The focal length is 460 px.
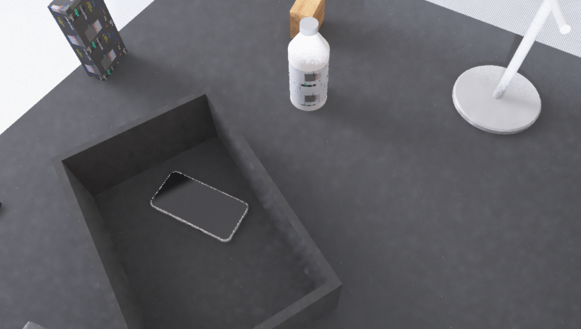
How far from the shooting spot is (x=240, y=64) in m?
0.923

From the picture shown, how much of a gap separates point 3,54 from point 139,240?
75.64 inches

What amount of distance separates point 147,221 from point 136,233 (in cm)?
2.5

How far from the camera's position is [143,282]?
2.283 ft

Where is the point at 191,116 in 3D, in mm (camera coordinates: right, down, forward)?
(-163, -79, 754)

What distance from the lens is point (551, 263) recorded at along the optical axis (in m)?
0.695

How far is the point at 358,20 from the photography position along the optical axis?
979 millimetres

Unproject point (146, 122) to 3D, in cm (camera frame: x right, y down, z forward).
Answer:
(-22.3, -6.6, 70.8)

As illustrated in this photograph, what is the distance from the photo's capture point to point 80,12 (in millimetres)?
792

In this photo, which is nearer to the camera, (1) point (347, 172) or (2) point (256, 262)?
(2) point (256, 262)

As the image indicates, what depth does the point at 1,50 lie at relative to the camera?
2.177 m

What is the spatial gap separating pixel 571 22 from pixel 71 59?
236.1 cm

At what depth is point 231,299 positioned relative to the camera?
2.227 feet

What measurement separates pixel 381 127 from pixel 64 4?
586 mm

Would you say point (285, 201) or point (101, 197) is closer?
point (285, 201)

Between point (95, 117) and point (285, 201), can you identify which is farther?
point (95, 117)

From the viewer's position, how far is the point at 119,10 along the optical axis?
2.296 metres
